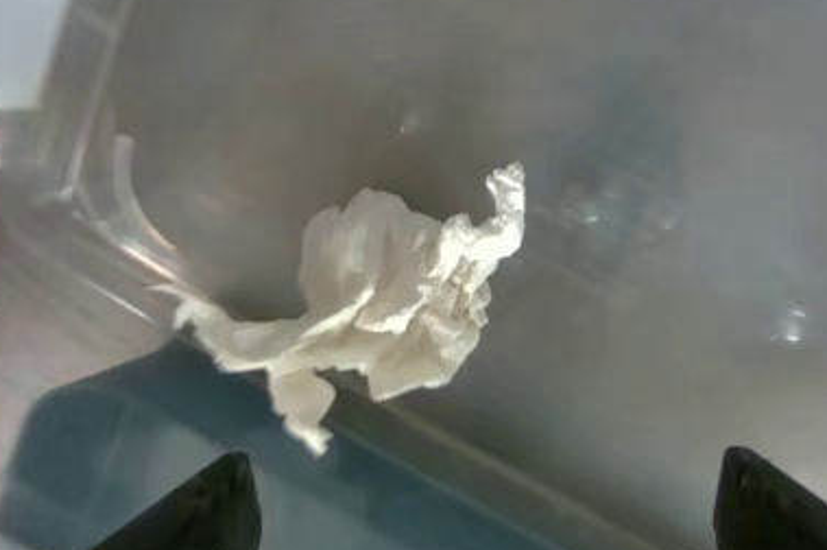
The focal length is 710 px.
How far is the white tissue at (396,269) from the end of the gripper fingers? 8.6 cm
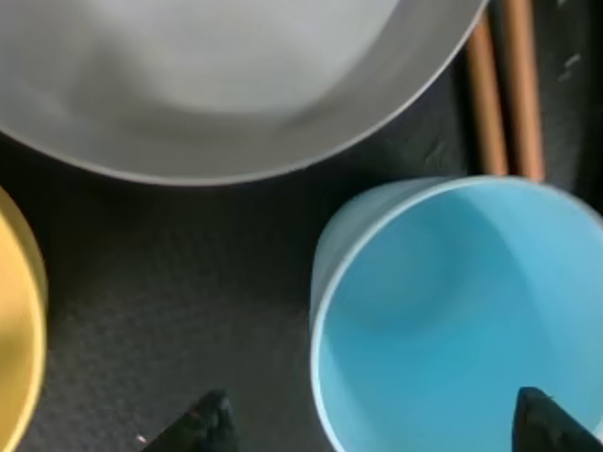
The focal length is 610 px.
How far is the blue cup from the end of the gripper fingers? 10.4 cm
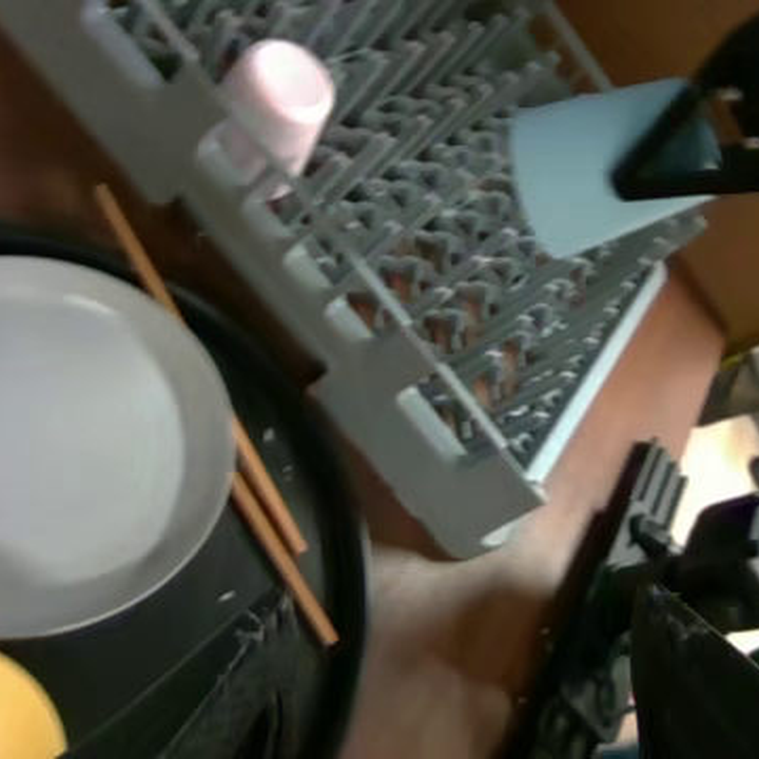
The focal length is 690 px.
How far is the black tray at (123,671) from the end of the gripper fingers? 30.9 cm
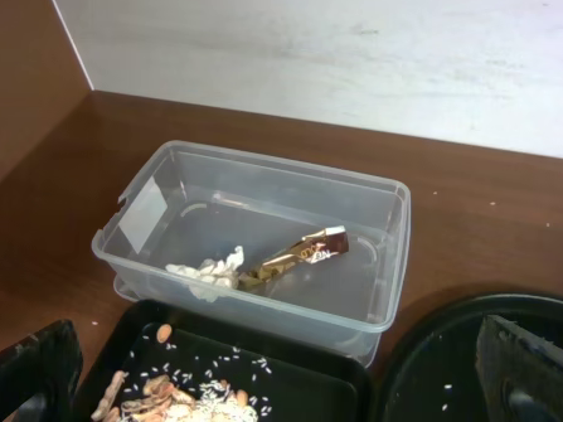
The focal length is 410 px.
How far is the gold-brown wrapper from the end of the gripper fingers? 40.8 cm
